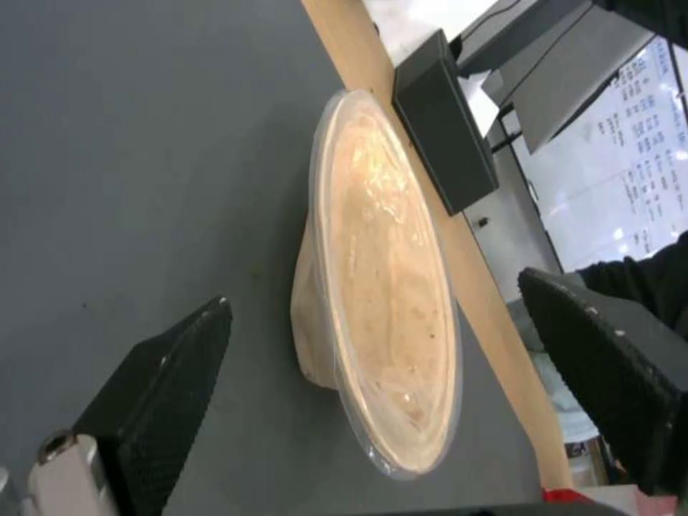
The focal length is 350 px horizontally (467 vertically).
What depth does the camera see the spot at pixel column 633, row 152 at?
~225.6cm
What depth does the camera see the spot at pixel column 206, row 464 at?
~14.4cm
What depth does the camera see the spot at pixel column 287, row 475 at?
~17.5cm
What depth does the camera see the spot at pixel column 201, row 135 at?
~19.8cm
